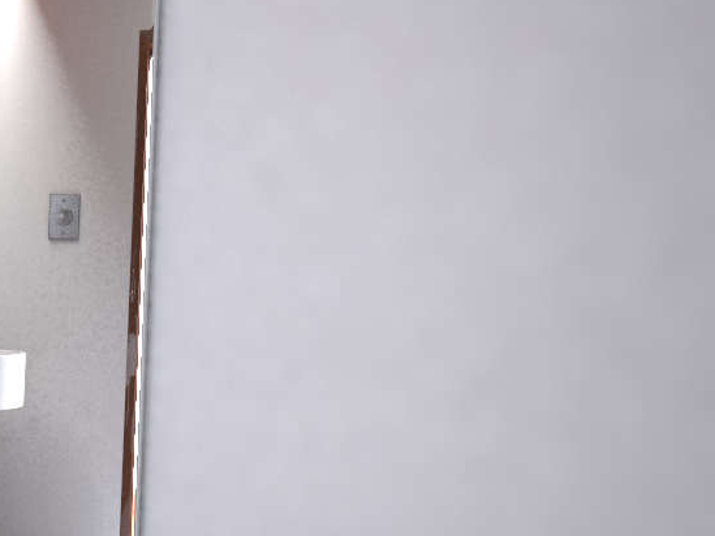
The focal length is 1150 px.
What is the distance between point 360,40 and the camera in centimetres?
147

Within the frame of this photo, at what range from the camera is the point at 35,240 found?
1.50 meters

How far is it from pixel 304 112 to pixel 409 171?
16 cm

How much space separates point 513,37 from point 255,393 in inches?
22.0

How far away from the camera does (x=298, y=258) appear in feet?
4.84

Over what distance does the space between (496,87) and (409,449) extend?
468mm

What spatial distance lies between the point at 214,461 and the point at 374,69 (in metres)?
0.54

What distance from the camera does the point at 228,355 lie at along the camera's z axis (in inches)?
58.4

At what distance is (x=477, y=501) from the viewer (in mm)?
1441

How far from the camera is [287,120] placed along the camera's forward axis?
4.86 ft

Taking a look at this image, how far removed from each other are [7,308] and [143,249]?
20 cm

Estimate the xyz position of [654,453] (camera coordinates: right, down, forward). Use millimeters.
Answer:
(363, 227, 1416)

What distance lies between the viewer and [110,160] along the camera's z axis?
149 centimetres

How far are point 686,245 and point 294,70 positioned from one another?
539mm

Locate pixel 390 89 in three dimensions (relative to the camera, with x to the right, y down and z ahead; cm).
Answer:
(4, -23, 147)

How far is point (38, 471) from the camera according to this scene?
1.49m

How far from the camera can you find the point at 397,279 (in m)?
1.46

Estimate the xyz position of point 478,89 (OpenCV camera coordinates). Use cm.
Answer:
(15, -23, 145)
